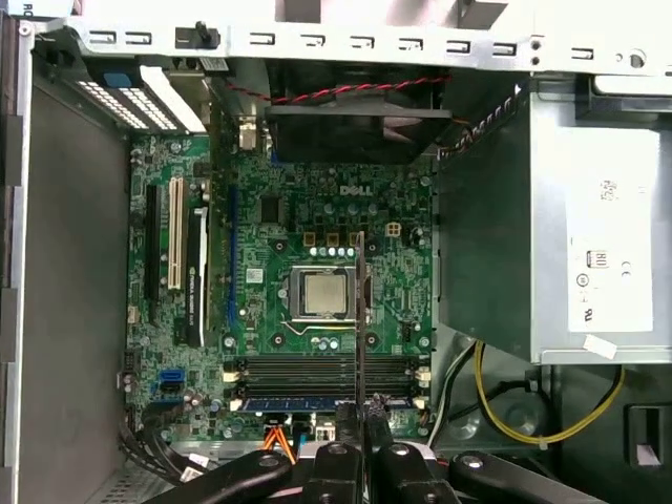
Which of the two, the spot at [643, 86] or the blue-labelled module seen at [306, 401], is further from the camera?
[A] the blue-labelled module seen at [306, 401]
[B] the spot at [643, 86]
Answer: [A] the blue-labelled module seen at [306, 401]
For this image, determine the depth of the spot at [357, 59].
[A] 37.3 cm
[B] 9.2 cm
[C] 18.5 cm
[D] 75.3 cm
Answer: [C] 18.5 cm
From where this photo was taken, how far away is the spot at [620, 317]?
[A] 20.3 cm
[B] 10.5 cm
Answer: [A] 20.3 cm
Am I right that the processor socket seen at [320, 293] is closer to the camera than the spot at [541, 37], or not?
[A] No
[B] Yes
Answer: [A] No
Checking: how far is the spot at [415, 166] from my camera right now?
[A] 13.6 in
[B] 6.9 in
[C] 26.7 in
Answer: [A] 13.6 in
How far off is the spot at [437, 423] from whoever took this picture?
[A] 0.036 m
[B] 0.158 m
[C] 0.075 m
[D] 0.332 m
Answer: [D] 0.332 m
